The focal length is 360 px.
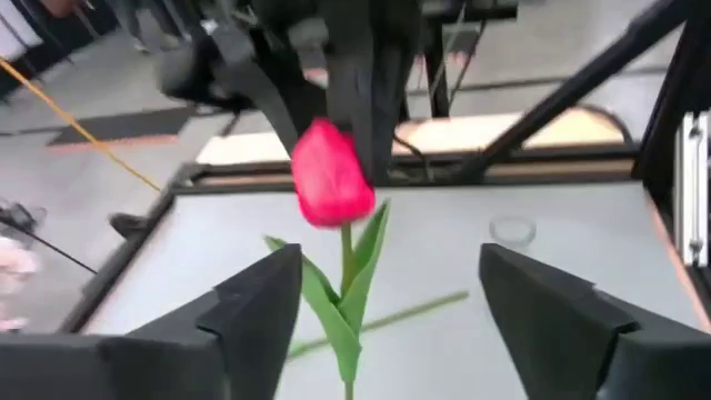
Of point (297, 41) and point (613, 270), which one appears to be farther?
point (613, 270)

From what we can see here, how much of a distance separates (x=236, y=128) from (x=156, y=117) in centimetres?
103.0

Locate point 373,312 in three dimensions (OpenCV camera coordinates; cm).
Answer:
(1.8, 12.4, 41.0)

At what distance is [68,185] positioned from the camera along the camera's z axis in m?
2.66

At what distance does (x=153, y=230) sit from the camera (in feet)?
2.02

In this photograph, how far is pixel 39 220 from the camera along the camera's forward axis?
241.6cm

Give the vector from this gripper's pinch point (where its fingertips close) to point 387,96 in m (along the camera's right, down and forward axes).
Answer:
(0.003, -0.067, 0.050)

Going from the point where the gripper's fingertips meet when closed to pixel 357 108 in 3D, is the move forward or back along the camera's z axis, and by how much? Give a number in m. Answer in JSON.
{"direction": "forward", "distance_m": 0.039}

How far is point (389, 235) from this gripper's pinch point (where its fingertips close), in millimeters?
376

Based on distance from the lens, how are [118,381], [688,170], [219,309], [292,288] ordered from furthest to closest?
1. [688,170]
2. [292,288]
3. [219,309]
4. [118,381]

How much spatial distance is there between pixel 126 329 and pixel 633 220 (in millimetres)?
650

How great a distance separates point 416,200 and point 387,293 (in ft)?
0.50

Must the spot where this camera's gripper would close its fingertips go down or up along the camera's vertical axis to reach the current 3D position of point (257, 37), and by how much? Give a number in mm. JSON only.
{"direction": "up", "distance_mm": 98}

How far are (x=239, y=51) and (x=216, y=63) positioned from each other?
1.4cm

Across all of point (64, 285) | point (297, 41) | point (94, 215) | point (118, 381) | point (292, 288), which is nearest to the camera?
point (118, 381)

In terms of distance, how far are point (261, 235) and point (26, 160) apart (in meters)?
3.82

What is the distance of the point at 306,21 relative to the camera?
150mm

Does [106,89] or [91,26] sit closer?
[106,89]

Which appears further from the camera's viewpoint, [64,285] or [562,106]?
[64,285]

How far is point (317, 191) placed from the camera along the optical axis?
15.0 centimetres

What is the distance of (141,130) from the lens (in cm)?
300.7

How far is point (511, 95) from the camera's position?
2.08 meters

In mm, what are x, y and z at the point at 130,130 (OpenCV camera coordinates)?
(-1954, -627, 3063)

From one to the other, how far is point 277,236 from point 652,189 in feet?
1.60

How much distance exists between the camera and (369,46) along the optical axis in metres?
0.14

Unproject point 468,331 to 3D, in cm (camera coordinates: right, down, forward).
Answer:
(11.3, 13.2, 36.9)

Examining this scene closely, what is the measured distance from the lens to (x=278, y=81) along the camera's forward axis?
0.557 feet
